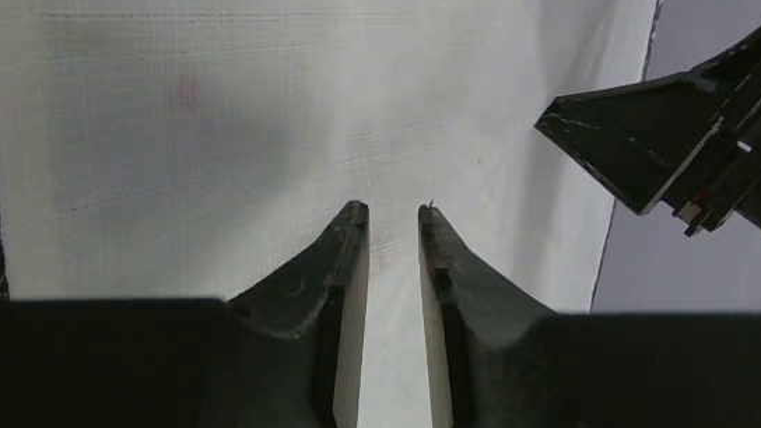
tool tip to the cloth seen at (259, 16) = 63 mm.
